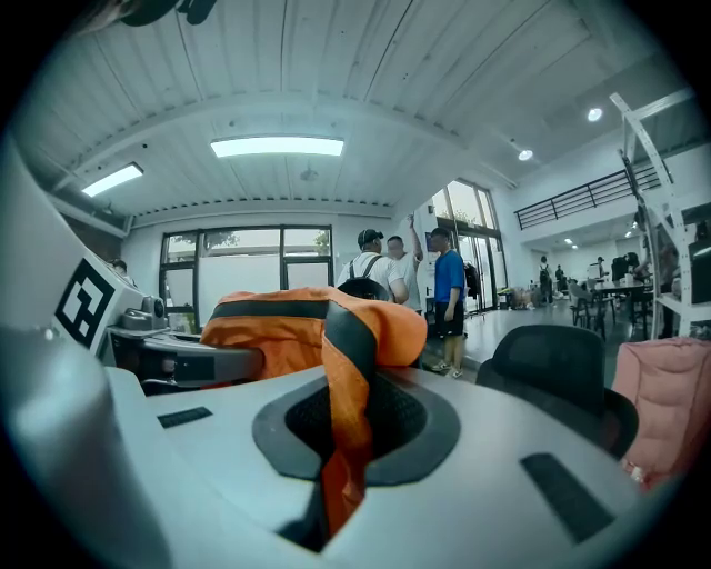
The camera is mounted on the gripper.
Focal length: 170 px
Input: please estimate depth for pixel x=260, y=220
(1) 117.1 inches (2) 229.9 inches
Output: 1
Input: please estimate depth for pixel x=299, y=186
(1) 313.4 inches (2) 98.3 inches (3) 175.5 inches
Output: 2
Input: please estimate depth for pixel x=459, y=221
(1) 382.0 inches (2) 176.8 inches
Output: 2
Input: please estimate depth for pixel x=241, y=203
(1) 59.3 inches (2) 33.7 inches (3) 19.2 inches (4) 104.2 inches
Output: 4
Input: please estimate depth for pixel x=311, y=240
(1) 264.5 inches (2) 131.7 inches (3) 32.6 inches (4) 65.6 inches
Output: 2
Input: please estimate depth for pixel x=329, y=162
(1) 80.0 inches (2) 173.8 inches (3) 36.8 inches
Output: 1
